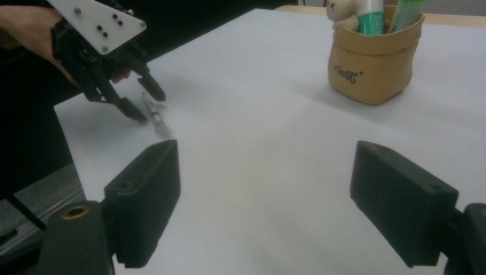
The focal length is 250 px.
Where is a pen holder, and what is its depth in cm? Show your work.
Pixel: (370, 59)
Opposite edges: (332, 47), (412, 62)
Size in the image = sqrt((412 - 332)**2 + (62 - 47)**2) = 81 px
True size ~ 7.7 cm
Distance = focal length * true size / size in the image = 250 * 7.7 / 81 = 23.8 cm
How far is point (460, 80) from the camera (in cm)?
26.5
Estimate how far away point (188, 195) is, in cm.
23.1
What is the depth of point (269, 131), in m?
0.272
